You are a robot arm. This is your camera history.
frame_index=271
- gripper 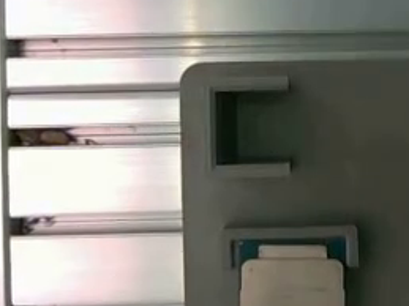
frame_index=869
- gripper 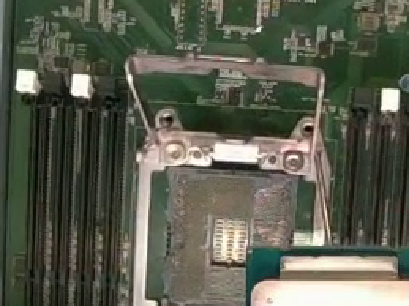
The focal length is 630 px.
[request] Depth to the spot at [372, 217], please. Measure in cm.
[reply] 24.5 centimeters
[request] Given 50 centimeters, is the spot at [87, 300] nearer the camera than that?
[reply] yep
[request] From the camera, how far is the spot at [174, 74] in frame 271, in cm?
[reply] 28.5 centimeters
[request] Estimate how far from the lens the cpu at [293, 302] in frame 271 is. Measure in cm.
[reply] 26.1 centimeters
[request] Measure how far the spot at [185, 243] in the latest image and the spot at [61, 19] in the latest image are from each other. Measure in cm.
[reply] 10.2 centimeters
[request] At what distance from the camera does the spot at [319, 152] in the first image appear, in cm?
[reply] 27.1 centimeters
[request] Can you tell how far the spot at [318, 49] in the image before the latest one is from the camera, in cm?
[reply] 27.6 centimeters
